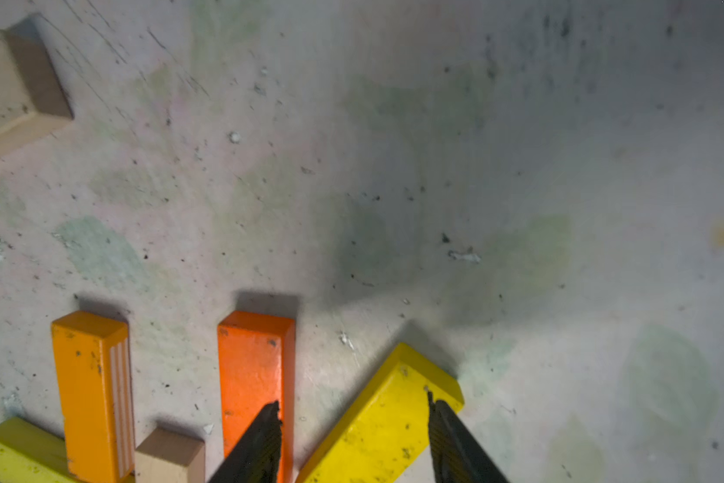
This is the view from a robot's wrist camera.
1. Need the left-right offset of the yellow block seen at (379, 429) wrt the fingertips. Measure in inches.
0.5in right
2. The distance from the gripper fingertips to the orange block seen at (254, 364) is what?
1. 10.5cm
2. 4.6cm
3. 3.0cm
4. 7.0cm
2
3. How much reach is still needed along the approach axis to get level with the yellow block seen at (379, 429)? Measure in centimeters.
1.2cm
